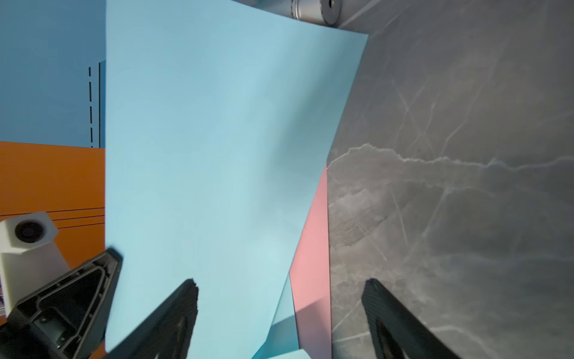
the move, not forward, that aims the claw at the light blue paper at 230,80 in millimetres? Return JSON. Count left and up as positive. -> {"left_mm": 46, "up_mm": 79}
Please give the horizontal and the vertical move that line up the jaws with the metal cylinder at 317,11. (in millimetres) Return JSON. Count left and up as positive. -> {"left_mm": -25, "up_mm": 121}
